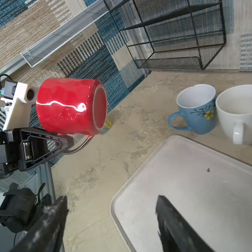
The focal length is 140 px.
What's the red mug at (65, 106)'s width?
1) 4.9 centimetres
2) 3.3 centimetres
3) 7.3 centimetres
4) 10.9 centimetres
4) 10.9 centimetres
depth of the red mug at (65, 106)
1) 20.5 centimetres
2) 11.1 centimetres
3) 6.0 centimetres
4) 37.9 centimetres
1) 20.5 centimetres
